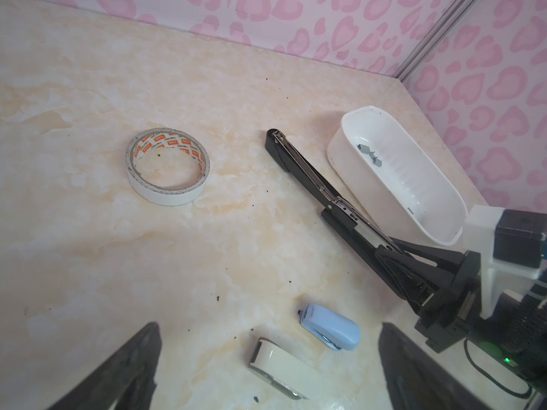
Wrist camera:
(1) Looking from the camera, on which side of the tape would you find the blue stapler, right or left?
Solution: Right.
(2) Looking through the back of a transparency of this image, is the blue stapler on the left or right of the tape?
Solution: Left.
